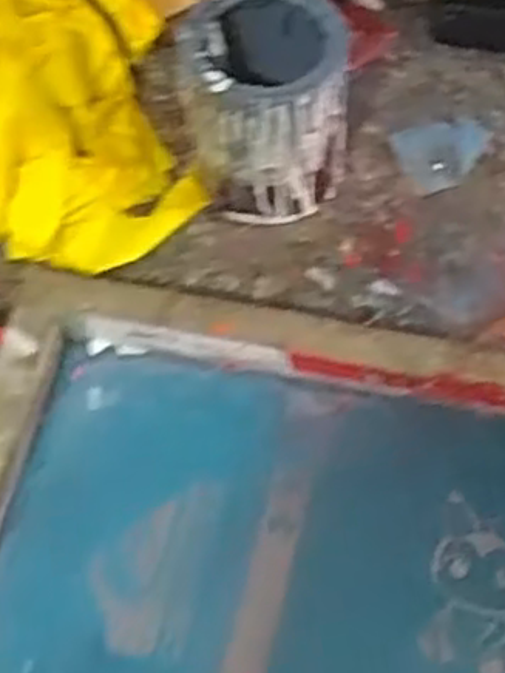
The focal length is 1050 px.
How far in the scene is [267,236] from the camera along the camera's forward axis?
75.3cm

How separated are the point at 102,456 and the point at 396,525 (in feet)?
0.62

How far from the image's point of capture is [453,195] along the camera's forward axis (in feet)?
2.49

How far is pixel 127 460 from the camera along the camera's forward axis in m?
0.67

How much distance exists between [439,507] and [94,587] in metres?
0.21

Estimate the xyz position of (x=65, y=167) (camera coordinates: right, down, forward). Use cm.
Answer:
(-13.2, -12.0, 74.5)

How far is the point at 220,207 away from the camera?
75.4cm

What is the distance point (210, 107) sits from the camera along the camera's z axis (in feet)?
2.17

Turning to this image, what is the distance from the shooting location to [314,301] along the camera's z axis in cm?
72.7

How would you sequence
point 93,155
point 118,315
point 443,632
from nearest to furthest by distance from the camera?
point 443,632 < point 118,315 < point 93,155

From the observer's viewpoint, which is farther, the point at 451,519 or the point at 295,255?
the point at 295,255

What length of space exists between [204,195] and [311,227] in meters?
0.08

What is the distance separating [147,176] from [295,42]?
146mm

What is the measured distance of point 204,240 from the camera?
29.57 inches

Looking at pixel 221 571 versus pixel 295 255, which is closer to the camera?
pixel 221 571

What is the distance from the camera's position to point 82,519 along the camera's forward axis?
2.150 feet

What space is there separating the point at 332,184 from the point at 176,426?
0.715ft

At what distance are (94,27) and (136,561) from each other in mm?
376

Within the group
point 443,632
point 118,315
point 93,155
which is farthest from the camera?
point 93,155

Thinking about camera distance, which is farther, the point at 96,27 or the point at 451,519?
the point at 96,27

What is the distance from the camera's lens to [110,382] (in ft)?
2.28

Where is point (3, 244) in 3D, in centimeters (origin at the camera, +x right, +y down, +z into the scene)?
(-17.3, -6.5, 74.4)

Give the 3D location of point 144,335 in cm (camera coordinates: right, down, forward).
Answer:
(-7.0, -0.1, 68.9)
